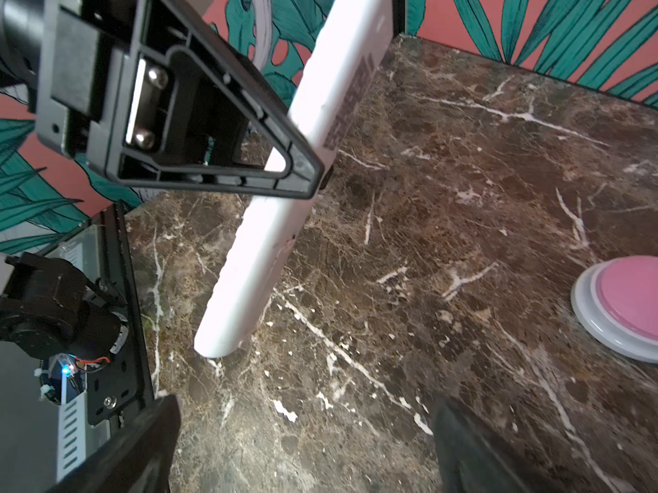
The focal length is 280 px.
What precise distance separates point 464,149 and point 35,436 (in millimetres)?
683

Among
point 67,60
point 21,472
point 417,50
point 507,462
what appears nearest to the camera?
point 507,462

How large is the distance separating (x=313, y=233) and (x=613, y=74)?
473mm

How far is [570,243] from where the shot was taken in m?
0.32

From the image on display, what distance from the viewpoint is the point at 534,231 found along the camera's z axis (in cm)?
33.6

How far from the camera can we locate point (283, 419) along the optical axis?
0.28 meters

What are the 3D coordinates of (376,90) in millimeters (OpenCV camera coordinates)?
(89, -282, 556)

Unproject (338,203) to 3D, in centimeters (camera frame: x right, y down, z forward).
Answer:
(1.2, -5.8, 41.9)

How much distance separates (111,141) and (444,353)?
0.30 meters

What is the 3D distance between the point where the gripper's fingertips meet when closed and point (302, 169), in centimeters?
8.4

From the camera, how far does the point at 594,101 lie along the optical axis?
0.42m

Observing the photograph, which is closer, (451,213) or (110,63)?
(110,63)

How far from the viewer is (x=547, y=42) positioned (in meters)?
0.48

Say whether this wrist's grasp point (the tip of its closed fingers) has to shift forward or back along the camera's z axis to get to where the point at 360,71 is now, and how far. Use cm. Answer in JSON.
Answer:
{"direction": "forward", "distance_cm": 2.0}

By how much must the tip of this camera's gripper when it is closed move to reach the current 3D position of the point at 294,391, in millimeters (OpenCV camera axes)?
(-28, 93, 199)

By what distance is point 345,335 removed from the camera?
313mm

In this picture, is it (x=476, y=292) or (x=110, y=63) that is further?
(x=476, y=292)

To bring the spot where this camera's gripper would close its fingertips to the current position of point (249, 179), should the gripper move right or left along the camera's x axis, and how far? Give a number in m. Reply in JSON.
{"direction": "left", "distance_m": 0.023}

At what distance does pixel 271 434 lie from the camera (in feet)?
0.89

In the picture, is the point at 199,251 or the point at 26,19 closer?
the point at 26,19

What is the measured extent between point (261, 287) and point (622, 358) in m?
0.32

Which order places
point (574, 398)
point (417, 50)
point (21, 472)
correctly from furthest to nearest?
point (417, 50)
point (21, 472)
point (574, 398)

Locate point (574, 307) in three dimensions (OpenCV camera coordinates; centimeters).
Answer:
(22.7, 5.4, 27.9)

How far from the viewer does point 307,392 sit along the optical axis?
288 millimetres

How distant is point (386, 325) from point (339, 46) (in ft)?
0.86

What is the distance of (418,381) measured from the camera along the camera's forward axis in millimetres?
276

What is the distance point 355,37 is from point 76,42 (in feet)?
0.31
